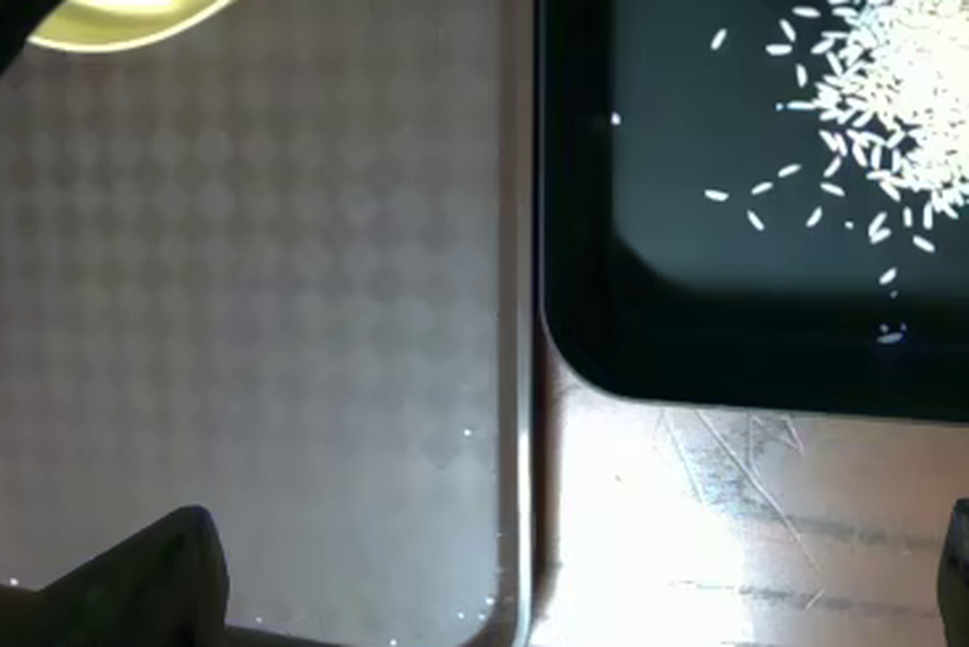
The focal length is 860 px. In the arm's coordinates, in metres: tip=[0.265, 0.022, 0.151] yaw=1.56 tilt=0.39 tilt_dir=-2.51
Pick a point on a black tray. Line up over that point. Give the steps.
Black tray: pixel (711, 312)
Going straight down, the gripper lands at: (701, 322)
Offset right in the picture ≈ 0.003 m
Offset up in the picture ≈ 0.003 m
Picture right, in the arm's axes = (cos(yaw), sin(yaw)) = (cos(1.56), sin(1.56)) = (0.011, 1.000)
Picture up, in the arm's axes = (-sin(yaw), cos(yaw)) = (-1.000, 0.011)
Move = offset right × picture right + offset up × picture up = 0.003 × (0.011, 1.000) + 0.003 × (-1.000, 0.011) = (-0.003, 0.003) m
Goal = tip + move = (0.265, 0.022) + (-0.003, 0.003) = (0.262, 0.025) m
Length of the move = √((-0.003)² + 0.003²) = 0.004 m
Lined up to begin with (within 0.02 m)? 0.004 < 0.02, so yes
